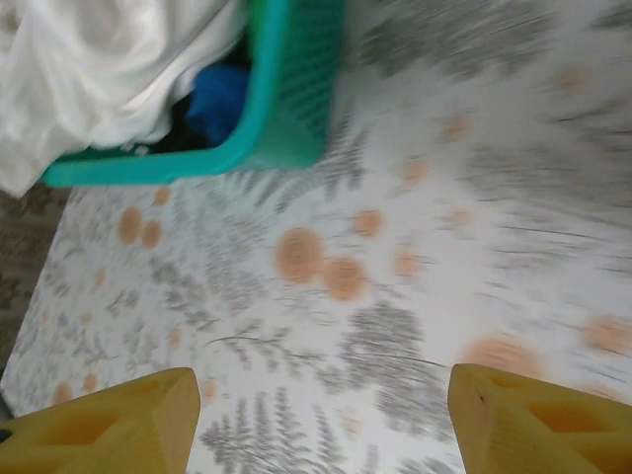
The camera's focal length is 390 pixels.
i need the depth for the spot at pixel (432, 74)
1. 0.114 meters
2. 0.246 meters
2
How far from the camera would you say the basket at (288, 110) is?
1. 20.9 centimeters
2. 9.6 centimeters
1
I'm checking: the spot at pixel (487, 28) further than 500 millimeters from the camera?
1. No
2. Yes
1
